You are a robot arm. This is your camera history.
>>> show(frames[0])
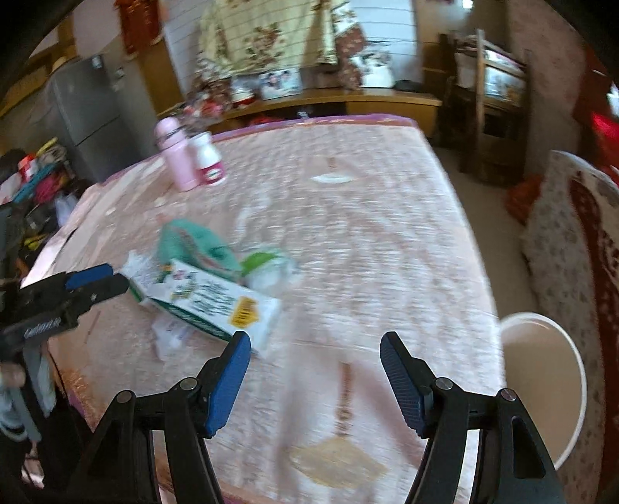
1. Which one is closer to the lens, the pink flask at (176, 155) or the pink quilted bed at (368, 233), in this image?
The pink quilted bed
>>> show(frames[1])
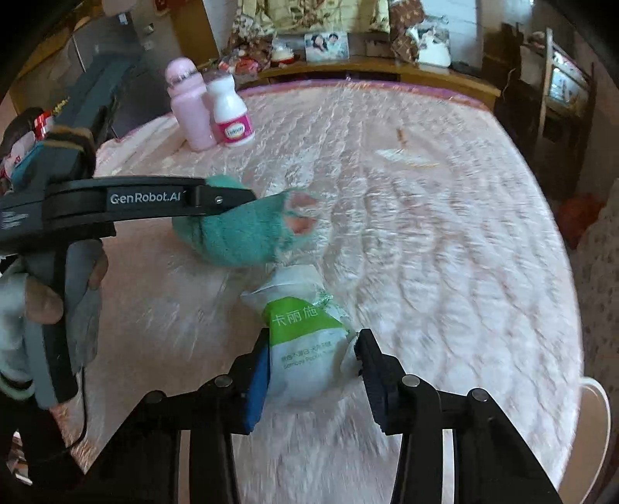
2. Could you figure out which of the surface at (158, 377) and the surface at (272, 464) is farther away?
The surface at (158, 377)
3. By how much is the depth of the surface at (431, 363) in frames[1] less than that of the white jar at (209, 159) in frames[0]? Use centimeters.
26.0cm
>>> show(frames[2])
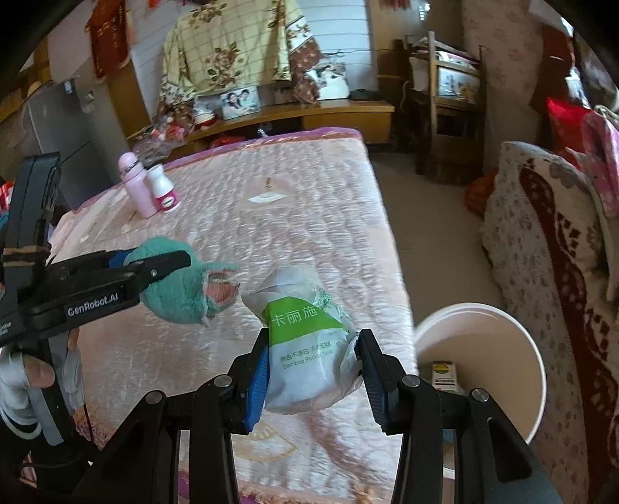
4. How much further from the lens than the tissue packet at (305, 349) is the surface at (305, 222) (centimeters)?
24.5cm
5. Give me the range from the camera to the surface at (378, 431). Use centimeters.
16.2cm
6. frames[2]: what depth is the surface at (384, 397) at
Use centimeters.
7.0cm
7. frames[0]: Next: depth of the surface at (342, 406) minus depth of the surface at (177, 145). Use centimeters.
-19.5cm
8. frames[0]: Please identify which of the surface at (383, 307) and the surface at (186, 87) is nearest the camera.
The surface at (383, 307)
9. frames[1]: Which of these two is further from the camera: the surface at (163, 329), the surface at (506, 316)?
The surface at (163, 329)
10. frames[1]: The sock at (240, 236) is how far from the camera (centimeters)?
13.4cm
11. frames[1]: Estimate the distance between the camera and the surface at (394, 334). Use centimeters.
13.5cm
